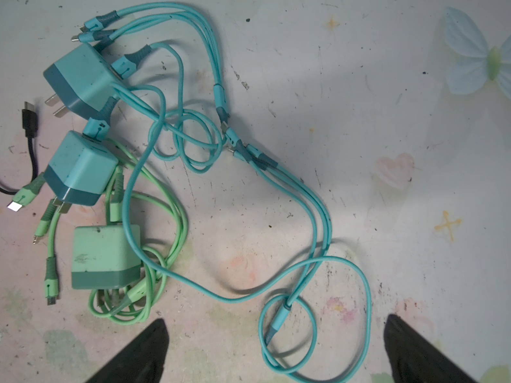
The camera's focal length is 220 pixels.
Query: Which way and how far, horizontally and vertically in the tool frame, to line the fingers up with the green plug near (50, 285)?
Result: It's 19.4 centimetres to the left and 5.8 centimetres down in the gripper's frame.
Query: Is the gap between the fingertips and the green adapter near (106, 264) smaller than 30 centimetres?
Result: yep
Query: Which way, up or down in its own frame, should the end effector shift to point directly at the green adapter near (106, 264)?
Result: It's down.
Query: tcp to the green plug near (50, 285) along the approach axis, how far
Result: Approximately 8.1 centimetres.
